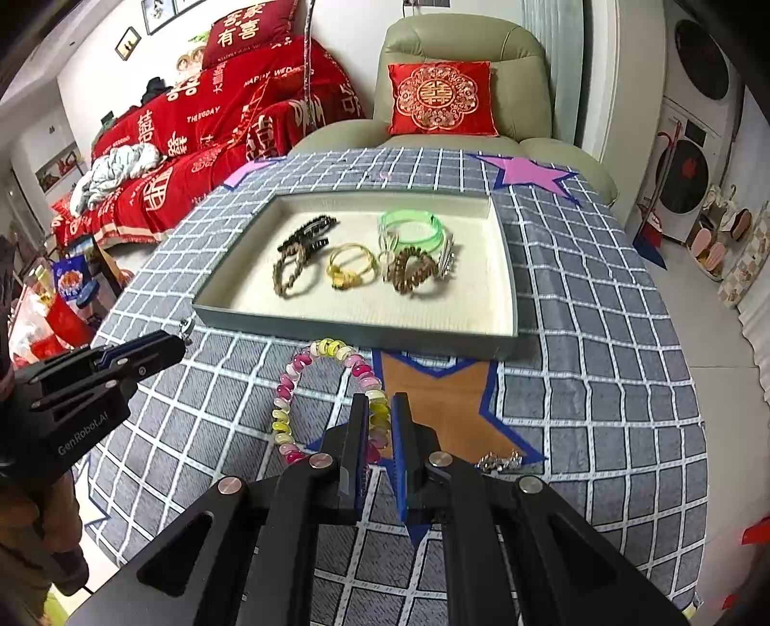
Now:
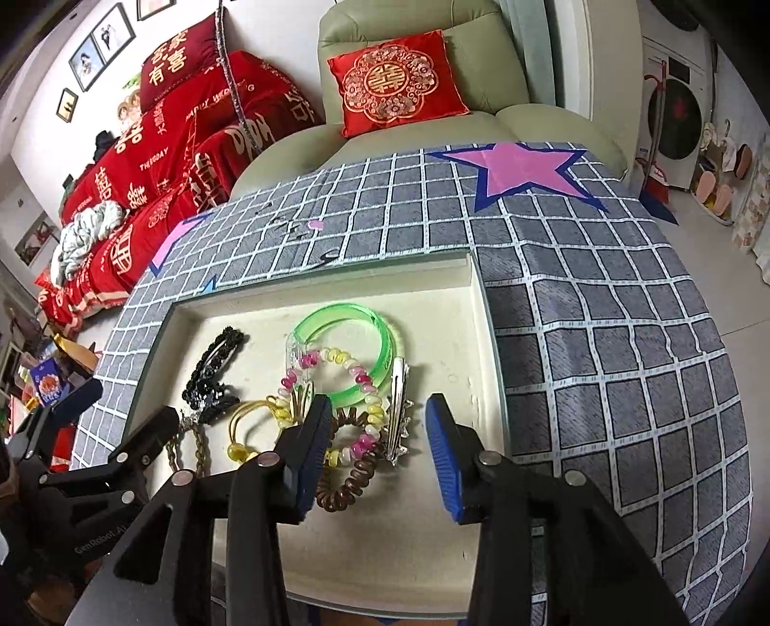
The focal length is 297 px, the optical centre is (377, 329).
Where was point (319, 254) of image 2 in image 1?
hidden
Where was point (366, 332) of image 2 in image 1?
[424, 228]
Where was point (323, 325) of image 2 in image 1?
[396, 220]
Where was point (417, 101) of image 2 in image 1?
[457, 117]
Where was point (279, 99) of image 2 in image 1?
[334, 88]
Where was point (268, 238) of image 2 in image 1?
[347, 178]
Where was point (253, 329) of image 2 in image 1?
[341, 219]
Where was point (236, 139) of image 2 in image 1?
[297, 112]
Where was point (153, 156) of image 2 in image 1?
[203, 112]
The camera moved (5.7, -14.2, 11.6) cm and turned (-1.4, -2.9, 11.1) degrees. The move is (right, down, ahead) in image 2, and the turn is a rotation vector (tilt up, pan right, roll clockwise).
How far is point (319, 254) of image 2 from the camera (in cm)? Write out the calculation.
Match in image 1: hidden, so can't triangulate
Estimated depth ≈ 28.6 cm
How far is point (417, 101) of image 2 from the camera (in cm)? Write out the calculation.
Match in image 1: (457, 117)
Lens distortion: too large to triangulate
Estimated depth ≈ 70.0 cm
